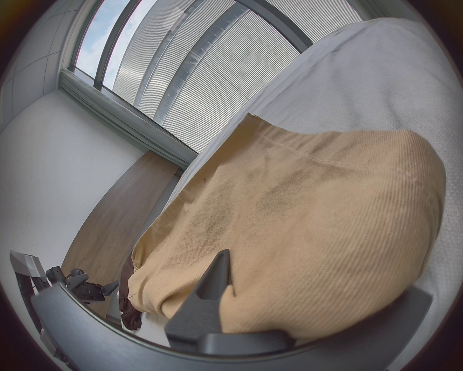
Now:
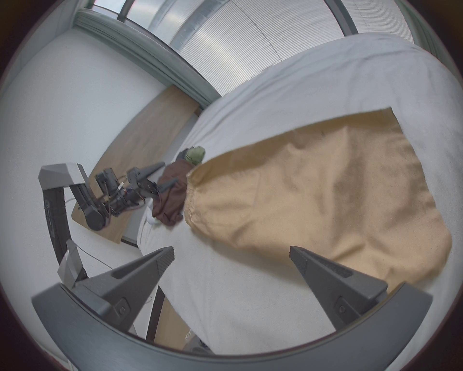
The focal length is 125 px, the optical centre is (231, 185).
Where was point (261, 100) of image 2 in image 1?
hidden
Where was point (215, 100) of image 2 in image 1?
[192, 161]
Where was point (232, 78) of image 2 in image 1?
[205, 134]
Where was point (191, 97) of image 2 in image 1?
[169, 161]
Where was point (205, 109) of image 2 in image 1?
[185, 170]
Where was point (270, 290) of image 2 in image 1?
out of view
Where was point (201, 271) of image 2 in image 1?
out of view
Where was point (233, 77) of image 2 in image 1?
[205, 133]
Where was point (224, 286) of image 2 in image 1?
out of view
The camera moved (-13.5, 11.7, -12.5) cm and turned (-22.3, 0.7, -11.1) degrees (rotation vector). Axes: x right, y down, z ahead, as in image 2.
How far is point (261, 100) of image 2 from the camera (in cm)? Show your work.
Same point in image 1: hidden, so can't triangulate
Depth by eye ≈ 43.3 cm
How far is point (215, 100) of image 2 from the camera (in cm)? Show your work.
Same point in image 1: (192, 161)
Lens distortion: too large to triangulate
Depth by eye ≈ 116.7 cm
